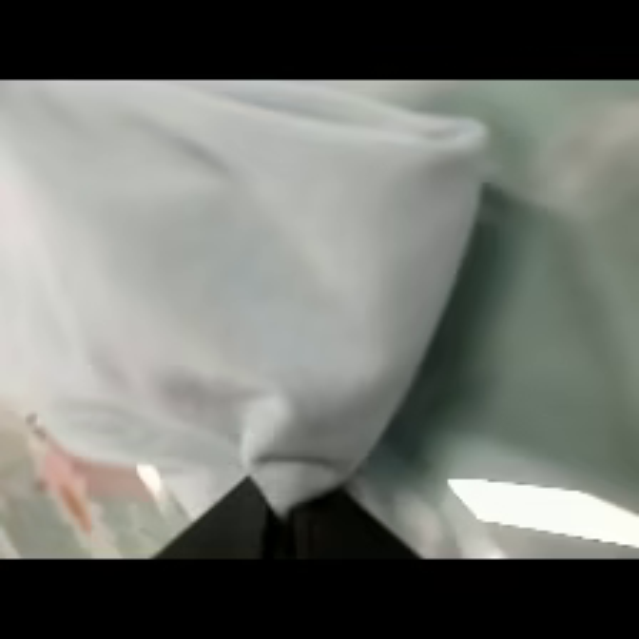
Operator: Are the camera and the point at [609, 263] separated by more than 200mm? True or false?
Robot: False.
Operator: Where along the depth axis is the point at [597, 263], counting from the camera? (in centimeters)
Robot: About 10.6cm.
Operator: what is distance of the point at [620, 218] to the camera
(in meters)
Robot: About 0.100m.
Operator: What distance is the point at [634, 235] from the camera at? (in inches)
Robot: About 3.9in.
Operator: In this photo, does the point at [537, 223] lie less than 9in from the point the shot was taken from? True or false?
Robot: True.
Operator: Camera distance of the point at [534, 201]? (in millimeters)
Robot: About 111mm.
